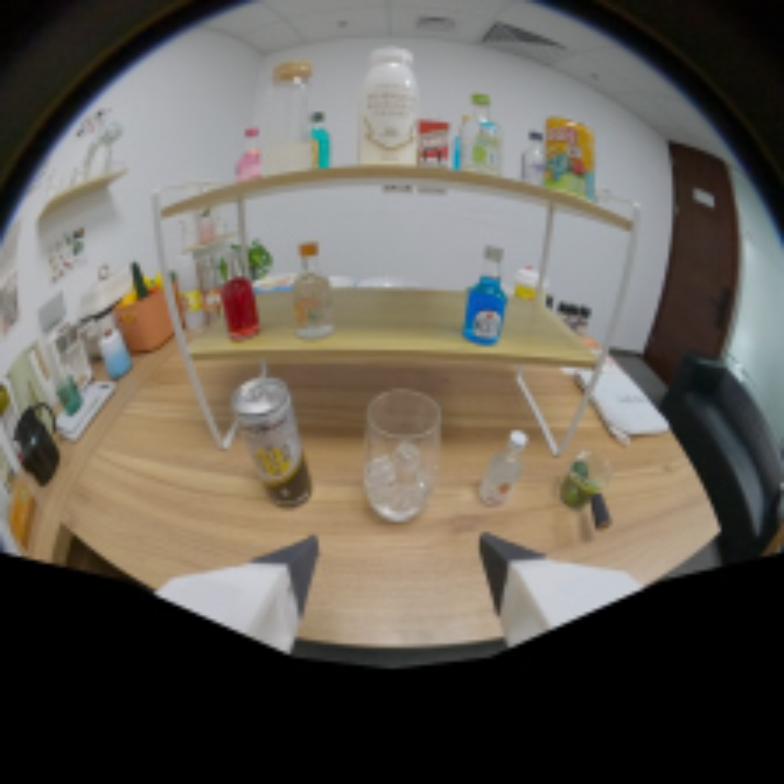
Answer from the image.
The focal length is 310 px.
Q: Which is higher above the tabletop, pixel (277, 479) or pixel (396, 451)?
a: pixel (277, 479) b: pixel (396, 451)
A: b
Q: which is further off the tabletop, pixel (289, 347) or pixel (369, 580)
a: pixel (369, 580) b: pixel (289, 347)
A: b
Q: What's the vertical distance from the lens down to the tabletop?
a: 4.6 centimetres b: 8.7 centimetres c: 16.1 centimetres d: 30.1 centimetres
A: d
